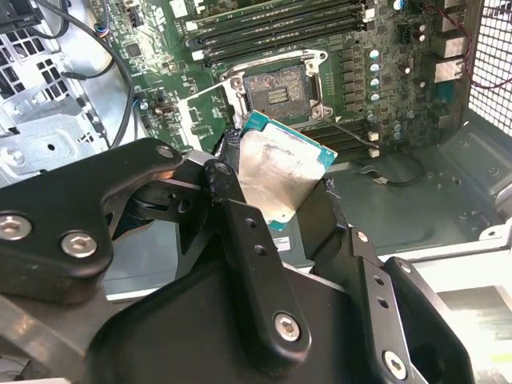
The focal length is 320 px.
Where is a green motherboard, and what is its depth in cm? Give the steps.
Position in the image: (370, 67)
Edge pixels: (133, 79), (457, 79)
Size in pixels = 457 − 133 = 324 px
Actual size ≈ 29.6 cm
Depth = focal length × actual size / size in pixels = 320 × 29.6 / 324 = 29.2 cm
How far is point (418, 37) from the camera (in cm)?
27.2
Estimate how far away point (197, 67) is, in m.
0.299
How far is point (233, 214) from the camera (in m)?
0.086
